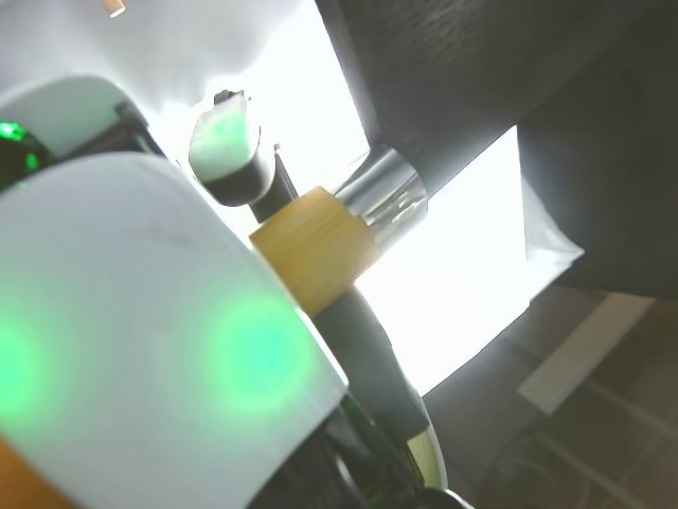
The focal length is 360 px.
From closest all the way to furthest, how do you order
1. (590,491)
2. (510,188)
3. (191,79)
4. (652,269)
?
(191,79) → (510,188) → (652,269) → (590,491)

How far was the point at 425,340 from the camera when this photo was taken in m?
0.682

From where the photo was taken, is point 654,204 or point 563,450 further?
point 563,450

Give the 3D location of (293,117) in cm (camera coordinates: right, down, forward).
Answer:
(-6.3, -18.0, 37.2)

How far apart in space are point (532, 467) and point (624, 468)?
485 mm

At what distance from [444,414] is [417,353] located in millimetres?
1764

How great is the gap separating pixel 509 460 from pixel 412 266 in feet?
7.131

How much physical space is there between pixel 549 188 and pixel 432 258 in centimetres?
27.9

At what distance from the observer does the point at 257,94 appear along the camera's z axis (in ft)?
1.139

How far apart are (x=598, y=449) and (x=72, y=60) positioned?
271.4cm

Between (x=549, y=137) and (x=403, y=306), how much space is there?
1.229ft

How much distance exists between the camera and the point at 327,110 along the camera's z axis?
0.385 metres

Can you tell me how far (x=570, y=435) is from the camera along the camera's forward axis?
212.8 centimetres

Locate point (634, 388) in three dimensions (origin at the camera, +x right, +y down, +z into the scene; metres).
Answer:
(1.736, 0.636, 2.100)

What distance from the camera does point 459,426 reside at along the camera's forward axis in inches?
88.12

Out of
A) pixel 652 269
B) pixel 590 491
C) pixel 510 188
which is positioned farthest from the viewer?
pixel 590 491

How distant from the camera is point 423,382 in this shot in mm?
752

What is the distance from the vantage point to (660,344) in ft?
6.969

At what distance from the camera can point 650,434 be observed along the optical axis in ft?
6.494

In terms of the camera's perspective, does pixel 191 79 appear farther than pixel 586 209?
No

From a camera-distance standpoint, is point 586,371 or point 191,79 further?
point 586,371

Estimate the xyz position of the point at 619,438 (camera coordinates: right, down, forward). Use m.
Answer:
(1.592, 0.914, 2.032)

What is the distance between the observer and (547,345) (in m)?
2.224
